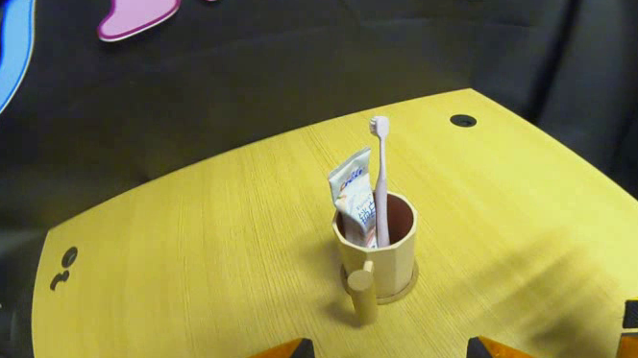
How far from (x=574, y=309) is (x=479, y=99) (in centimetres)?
57.0

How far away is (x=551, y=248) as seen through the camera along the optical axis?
0.968ft

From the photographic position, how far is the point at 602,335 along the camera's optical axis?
7.06 inches

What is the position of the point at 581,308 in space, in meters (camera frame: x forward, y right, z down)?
(0.219, 0.285, 0.161)

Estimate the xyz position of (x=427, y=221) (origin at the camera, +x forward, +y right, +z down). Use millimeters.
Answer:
(374, 138, 61)

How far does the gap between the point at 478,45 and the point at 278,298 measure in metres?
0.637

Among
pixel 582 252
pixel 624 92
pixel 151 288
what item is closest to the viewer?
pixel 582 252

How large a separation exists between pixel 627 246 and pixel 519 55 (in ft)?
1.760

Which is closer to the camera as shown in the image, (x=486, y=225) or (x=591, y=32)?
(x=486, y=225)

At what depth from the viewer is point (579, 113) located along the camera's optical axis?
0.550 m

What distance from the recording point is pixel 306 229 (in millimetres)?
404

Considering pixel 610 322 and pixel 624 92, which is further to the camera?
pixel 624 92

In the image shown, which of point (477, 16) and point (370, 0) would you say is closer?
point (370, 0)

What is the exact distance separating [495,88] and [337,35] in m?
0.418

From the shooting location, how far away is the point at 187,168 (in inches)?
23.07

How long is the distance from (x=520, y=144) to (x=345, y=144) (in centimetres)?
32.4

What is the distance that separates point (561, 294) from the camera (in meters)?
0.243

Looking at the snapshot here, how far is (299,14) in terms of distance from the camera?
1.368ft

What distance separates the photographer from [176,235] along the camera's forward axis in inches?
17.35

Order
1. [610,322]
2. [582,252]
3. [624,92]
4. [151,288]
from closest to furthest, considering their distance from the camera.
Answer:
[610,322] < [582,252] < [151,288] < [624,92]

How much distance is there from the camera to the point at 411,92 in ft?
1.960

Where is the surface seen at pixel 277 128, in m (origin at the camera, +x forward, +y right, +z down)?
(0.590, -0.084, -0.112)

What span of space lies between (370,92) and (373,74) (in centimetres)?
4.4
